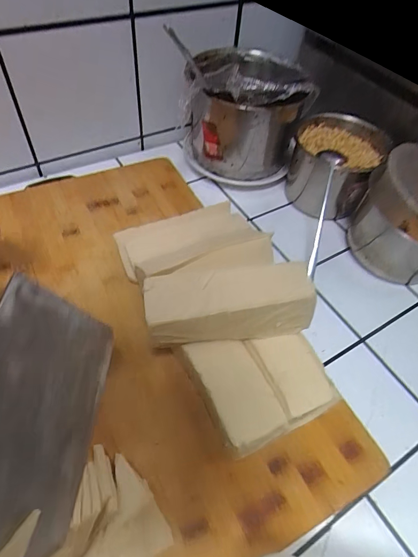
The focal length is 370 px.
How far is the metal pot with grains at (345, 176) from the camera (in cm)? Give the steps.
Edge pixels: (358, 118), (301, 213)
Real size ≈ 14.8 cm
Apparent size = √((358 - 301)² + (213 - 118)²) = 111 px
Depth = focal length · real size / apparent size = 370 · 14.8 / 111 = 49.3 cm
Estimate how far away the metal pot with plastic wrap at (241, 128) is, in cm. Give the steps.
Edge pixels: (252, 49), (252, 187)
Real size ≈ 19.3 cm
Apparent size = 187 - 49 = 138 px
Depth = focal length · real size / apparent size = 370 · 19.3 / 138 = 51.7 cm
